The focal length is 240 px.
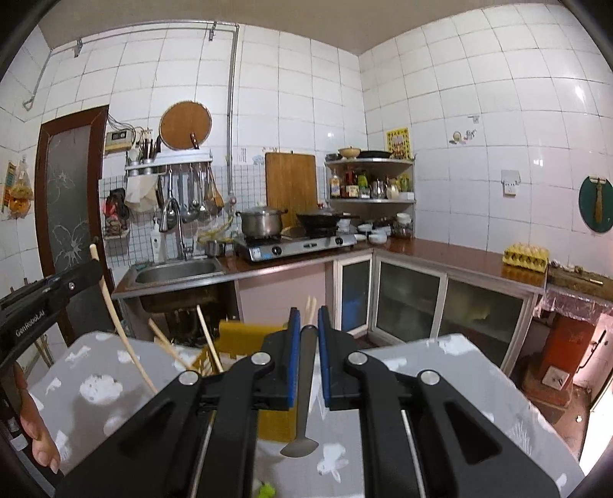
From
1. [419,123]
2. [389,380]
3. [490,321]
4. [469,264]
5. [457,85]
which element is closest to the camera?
[389,380]

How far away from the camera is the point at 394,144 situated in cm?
184.7

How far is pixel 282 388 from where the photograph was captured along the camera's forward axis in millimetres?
69

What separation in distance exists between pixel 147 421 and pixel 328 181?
2013mm

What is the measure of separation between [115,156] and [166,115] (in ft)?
1.432

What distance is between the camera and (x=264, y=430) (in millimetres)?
259

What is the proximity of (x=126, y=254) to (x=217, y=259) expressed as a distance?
664 millimetres

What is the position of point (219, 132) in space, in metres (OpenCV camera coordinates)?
(-0.608, -0.825, 1.412)

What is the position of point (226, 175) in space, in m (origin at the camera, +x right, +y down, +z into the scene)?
(-0.557, -0.521, 1.497)

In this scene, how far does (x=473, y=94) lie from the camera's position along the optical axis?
1095mm

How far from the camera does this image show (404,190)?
1.771 meters

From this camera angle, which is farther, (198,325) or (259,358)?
(198,325)

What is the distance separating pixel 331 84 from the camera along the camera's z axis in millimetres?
1799

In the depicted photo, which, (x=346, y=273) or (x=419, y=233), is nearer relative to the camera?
(x=346, y=273)

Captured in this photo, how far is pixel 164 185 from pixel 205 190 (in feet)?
0.935

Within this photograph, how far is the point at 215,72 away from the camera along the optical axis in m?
1.275

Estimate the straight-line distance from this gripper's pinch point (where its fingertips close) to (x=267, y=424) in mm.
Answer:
241

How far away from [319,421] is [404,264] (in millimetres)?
1173

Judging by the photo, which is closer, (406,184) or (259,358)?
(259,358)

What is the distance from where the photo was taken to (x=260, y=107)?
1.524 meters

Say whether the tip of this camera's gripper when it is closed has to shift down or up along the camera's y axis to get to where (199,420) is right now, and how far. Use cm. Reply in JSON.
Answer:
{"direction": "down", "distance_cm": 1.8}

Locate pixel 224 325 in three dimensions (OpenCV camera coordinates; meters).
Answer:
(-0.121, 0.107, 0.318)

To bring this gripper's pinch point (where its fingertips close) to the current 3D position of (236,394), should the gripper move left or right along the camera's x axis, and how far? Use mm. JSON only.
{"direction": "left", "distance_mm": 23}

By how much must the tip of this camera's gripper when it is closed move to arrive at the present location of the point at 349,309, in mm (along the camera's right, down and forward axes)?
(277, 347, 1392)

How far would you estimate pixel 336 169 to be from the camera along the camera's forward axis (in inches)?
74.90

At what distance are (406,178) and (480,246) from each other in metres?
0.812

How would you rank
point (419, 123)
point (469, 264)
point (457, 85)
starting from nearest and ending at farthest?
point (469, 264)
point (457, 85)
point (419, 123)
